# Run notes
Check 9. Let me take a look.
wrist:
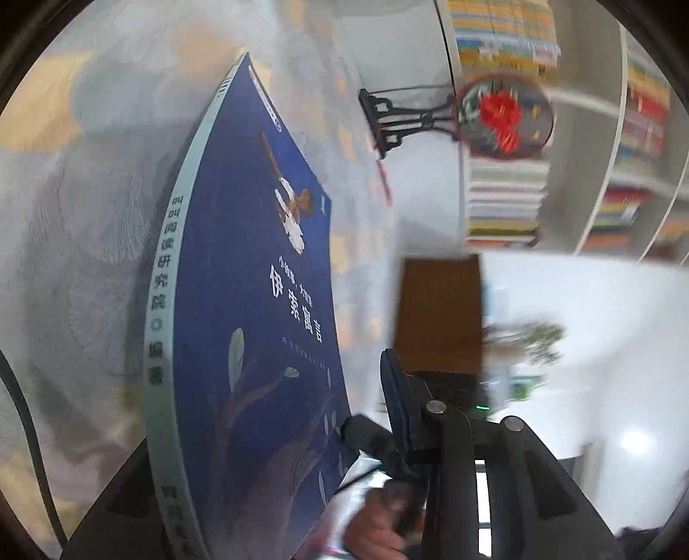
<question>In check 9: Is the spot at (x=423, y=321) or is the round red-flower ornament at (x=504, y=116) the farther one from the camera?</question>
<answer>the spot at (x=423, y=321)</answer>
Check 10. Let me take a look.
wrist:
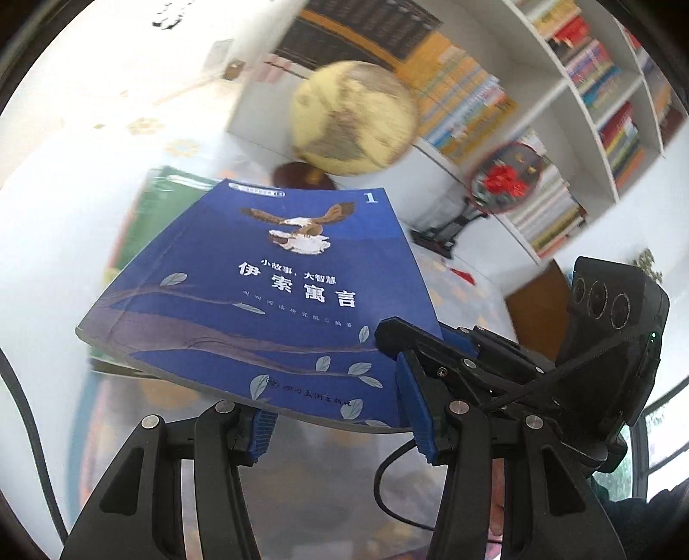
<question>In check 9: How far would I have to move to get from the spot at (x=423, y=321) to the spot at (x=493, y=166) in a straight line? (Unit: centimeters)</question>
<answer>44.7 centimeters</answer>
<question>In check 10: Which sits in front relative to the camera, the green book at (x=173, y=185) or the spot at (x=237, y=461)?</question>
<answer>the spot at (x=237, y=461)</answer>
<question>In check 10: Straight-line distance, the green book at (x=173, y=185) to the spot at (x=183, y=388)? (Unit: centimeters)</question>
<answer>20.3 centimeters</answer>
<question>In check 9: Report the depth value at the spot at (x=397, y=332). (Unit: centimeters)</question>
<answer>69.4 centimeters</answer>
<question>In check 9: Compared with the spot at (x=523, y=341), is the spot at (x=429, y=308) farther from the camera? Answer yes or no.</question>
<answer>no</answer>
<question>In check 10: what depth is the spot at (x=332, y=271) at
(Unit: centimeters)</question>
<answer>16.9 centimeters</answer>
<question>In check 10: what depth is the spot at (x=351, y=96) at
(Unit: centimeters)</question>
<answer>26.1 centimeters</answer>
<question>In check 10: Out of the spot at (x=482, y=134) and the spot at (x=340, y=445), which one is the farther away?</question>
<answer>the spot at (x=482, y=134)</answer>
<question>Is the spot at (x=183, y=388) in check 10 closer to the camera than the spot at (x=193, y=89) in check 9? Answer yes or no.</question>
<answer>no</answer>
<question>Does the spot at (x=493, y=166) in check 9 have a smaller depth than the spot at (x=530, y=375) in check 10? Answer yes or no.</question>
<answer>no</answer>
